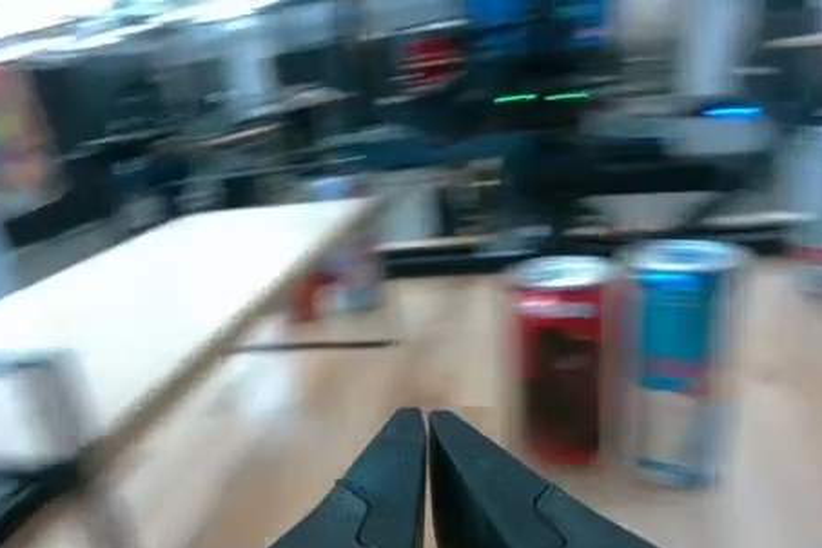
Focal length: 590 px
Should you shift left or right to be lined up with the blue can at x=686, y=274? From what I can see, right.
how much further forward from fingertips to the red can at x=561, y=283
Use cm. Something like 21.6 centimeters.
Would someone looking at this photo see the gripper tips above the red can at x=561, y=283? No.
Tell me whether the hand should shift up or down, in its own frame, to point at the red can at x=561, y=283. Move down.
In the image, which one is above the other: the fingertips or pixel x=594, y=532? The fingertips appear above pixel x=594, y=532 in the image.
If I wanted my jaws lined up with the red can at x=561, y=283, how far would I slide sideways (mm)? It comes to 93 millimeters right.
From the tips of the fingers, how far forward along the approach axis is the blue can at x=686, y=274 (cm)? Estimated 18.4 centimeters.
